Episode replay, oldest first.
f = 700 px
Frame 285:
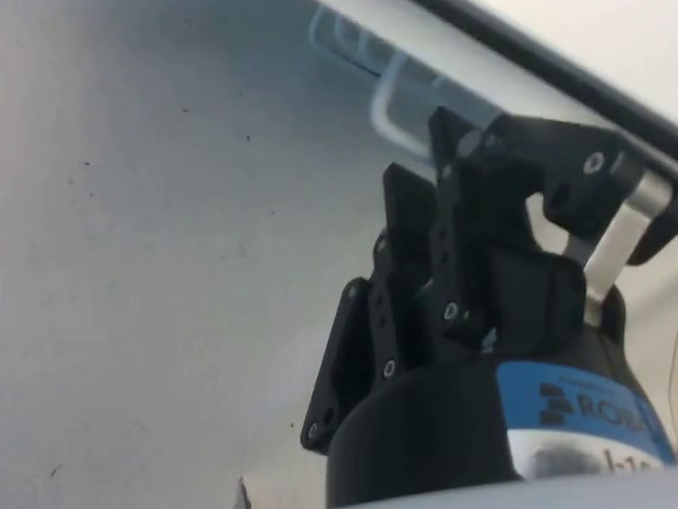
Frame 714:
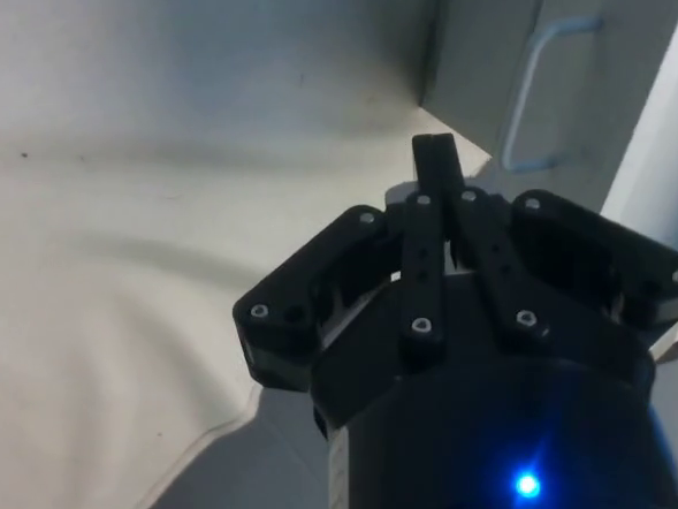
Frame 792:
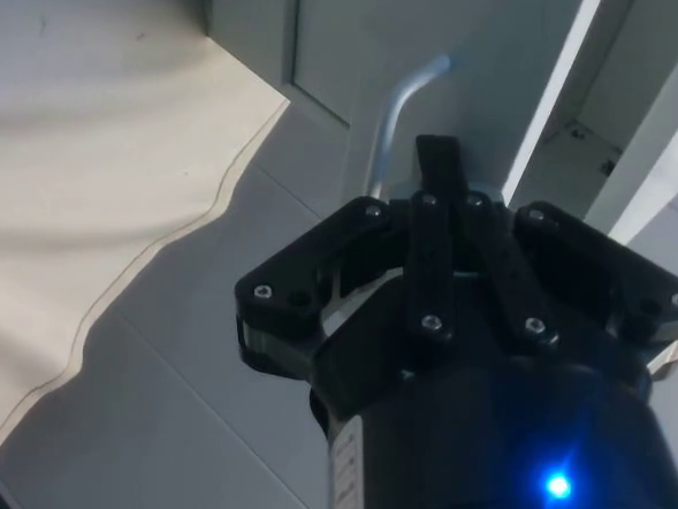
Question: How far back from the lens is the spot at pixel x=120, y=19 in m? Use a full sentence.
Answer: The distance from the camera to the spot at pixel x=120, y=19 is 0.488 metres.

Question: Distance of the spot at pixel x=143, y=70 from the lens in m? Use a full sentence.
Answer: The range from the camera to the spot at pixel x=143, y=70 is 0.532 metres.

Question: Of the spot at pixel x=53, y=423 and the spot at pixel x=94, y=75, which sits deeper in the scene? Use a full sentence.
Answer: For the spot at pixel x=53, y=423 versus the spot at pixel x=94, y=75, the deeper object is the spot at pixel x=53, y=423.

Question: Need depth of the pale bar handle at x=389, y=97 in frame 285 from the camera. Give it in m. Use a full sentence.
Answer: From where the picture was taken, the pale bar handle at x=389, y=97 in frame 285 is about 0.501 metres away.

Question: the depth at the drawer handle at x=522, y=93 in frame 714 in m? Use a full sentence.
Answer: The estimated depth of the drawer handle at x=522, y=93 in frame 714 from the camera is 0.277 metres.

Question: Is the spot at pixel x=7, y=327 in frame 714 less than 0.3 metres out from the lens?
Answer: No.

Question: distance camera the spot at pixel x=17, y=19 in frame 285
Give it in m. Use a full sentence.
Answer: From where the picture was taken, the spot at pixel x=17, y=19 in frame 285 is about 0.459 metres away.

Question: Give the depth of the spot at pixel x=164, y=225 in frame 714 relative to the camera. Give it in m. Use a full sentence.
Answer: The estimated depth of the spot at pixel x=164, y=225 in frame 714 from the camera is 0.506 metres.

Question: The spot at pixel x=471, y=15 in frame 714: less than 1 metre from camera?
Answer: Yes.

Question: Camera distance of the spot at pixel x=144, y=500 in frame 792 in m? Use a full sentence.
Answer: In camera coordinates, the spot at pixel x=144, y=500 in frame 792 has a depth of 1.247 metres.

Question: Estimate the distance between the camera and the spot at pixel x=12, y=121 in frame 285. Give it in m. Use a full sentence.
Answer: From the lens, the spot at pixel x=12, y=121 in frame 285 is about 0.481 metres away.

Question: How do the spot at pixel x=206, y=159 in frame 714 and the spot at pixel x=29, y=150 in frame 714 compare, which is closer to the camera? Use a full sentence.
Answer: Between the spot at pixel x=206, y=159 in frame 714 and the spot at pixel x=29, y=150 in frame 714, the one closer to the camera is the spot at pixel x=29, y=150 in frame 714.

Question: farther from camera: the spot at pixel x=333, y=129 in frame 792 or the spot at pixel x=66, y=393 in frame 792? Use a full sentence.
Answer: In terms of distance to the camera, between the spot at pixel x=333, y=129 in frame 792 and the spot at pixel x=66, y=393 in frame 792 the larger belongs to the spot at pixel x=66, y=393 in frame 792.

